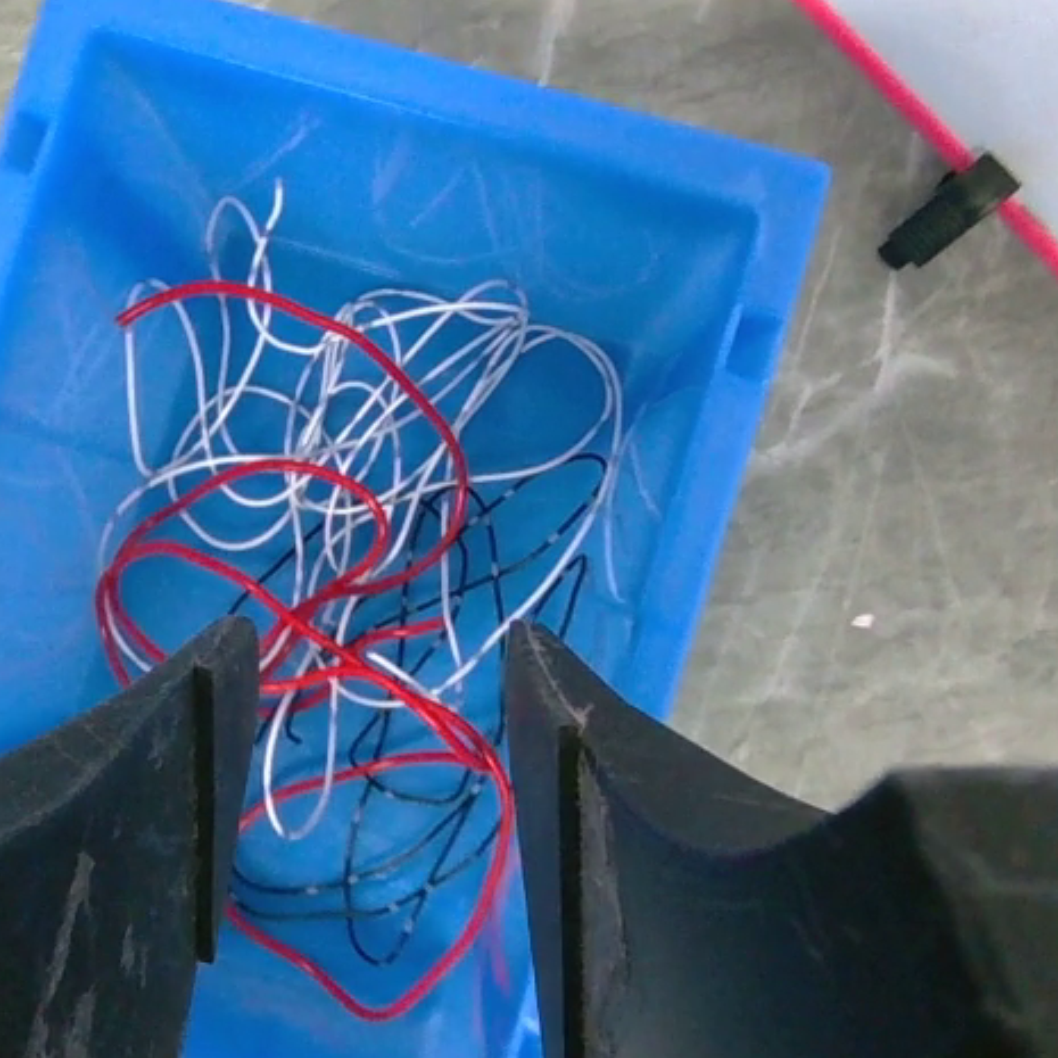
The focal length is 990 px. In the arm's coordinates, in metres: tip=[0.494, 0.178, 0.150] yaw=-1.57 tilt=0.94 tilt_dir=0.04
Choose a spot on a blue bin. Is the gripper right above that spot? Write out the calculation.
Blue bin: at (463, 178)
Going straight down, the gripper lands at: (423, 620)
Error right in the image ≈ 0.012 m
Error up in the image ≈ 0.095 m
Image right, in the arm's axes = (cos(yaw), sin(yaw)) = (cos(-1.57), sin(-1.57)) = (0.001, -1.000)
Image up, in the arm's axes = (-sin(yaw), cos(yaw)) = (1.000, 0.001)
Move = error right × image right + error up × image up = 0.012 × (0.001, -1.000) + 0.095 × (1.000, 0.001) = (0.095, -0.012) m
Target = tip + move = (0.494, 0.178) + (0.095, -0.012) = (0.589, 0.166) m
Length of the move = √(0.095² + (-0.012)²) = 0.096 m
Lined up (within 0.02 m)? 0.096 ≥ 0.02, so no
